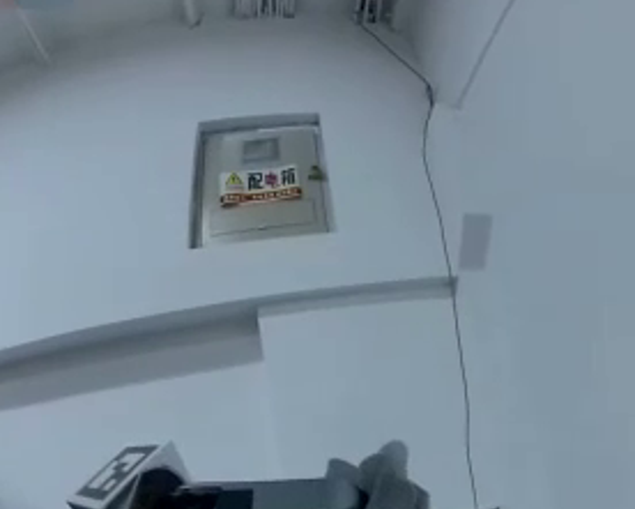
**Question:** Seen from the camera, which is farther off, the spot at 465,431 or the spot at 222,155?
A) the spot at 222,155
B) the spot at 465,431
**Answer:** A) the spot at 222,155

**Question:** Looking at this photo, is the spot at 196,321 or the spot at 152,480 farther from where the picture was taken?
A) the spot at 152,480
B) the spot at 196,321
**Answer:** B) the spot at 196,321

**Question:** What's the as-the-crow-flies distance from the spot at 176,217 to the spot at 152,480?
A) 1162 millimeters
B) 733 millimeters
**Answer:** A) 1162 millimeters

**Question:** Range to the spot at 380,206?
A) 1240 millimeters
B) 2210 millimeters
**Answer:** A) 1240 millimeters

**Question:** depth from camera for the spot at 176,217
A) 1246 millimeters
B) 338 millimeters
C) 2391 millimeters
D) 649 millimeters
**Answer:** A) 1246 millimeters

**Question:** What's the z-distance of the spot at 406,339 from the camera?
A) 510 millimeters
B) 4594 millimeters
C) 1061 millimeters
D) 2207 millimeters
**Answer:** C) 1061 millimeters

